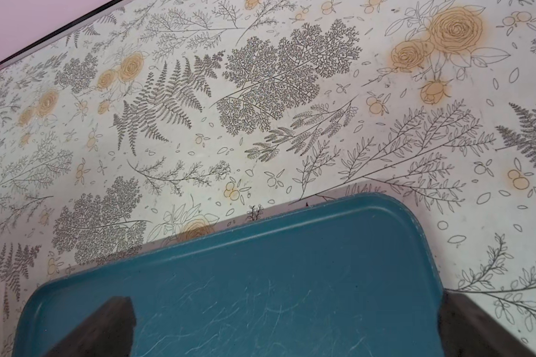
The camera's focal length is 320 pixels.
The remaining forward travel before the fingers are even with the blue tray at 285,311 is 3.5 in.
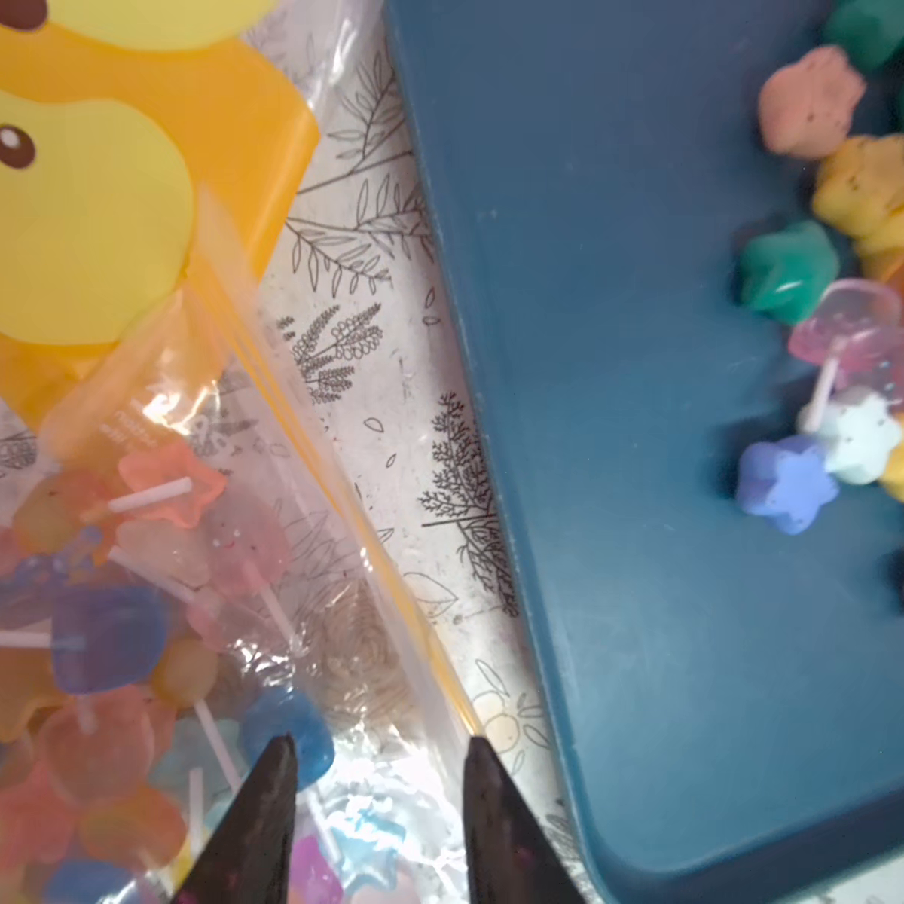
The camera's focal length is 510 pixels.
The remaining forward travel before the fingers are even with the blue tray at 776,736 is 1.3 in.
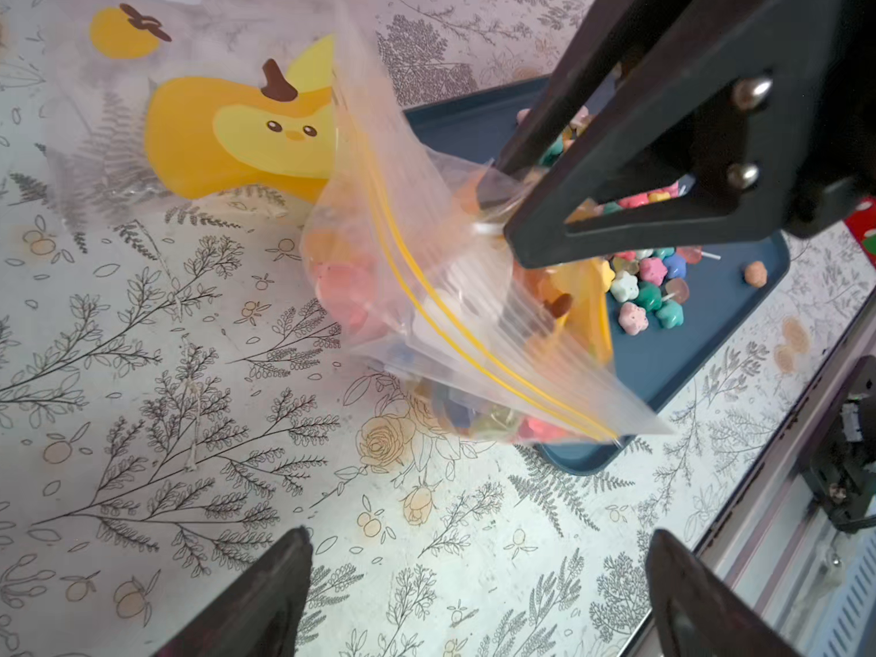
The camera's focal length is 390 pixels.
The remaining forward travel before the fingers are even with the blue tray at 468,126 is 10.9 in.
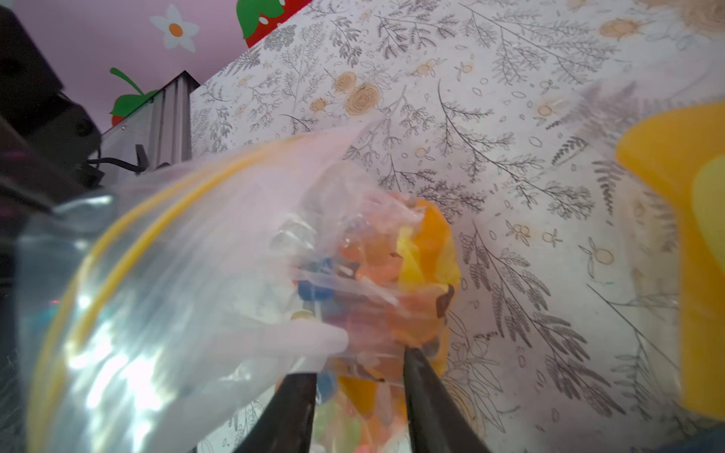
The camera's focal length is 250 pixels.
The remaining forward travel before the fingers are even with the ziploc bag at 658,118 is 2.9 in.
